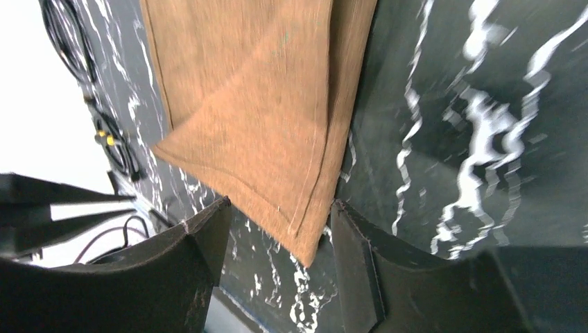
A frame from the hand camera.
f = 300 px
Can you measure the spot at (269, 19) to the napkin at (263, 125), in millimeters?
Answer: Approximately 77mm.
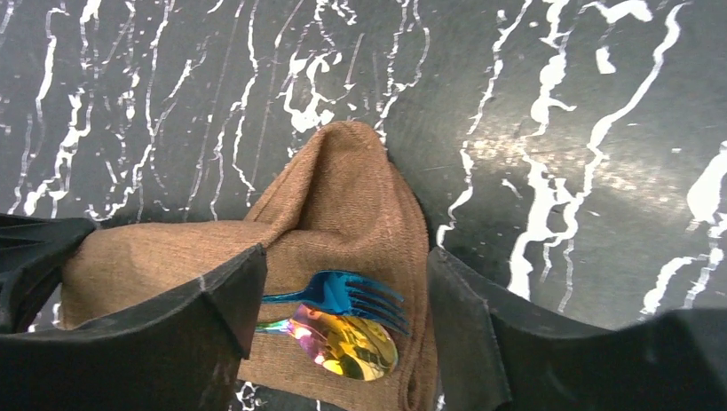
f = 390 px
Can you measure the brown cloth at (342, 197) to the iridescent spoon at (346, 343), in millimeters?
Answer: Approximately 71mm.
